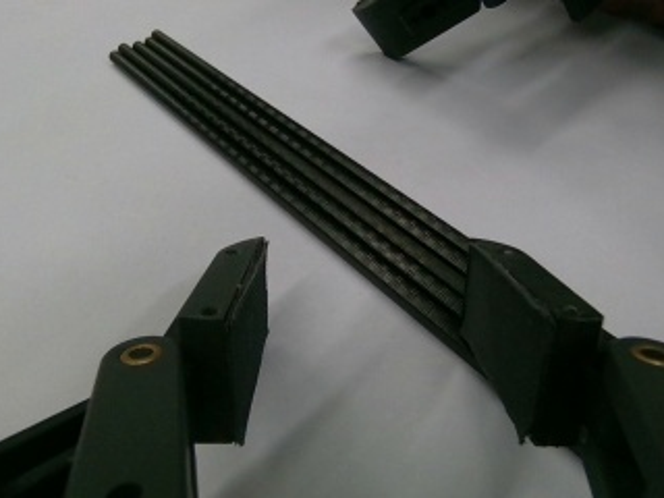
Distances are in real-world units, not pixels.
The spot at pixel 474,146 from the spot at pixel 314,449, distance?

Around 10.9 cm.

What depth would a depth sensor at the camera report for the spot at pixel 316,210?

Around 13.1 cm.

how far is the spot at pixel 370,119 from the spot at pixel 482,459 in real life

The distance is about 11.0 cm.

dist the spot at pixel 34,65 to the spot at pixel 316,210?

My estimate is 12.3 cm.

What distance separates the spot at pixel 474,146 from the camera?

Close to 15.3 cm.

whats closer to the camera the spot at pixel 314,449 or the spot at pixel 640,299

the spot at pixel 314,449

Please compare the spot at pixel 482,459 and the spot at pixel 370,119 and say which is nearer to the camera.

Should be the spot at pixel 482,459.

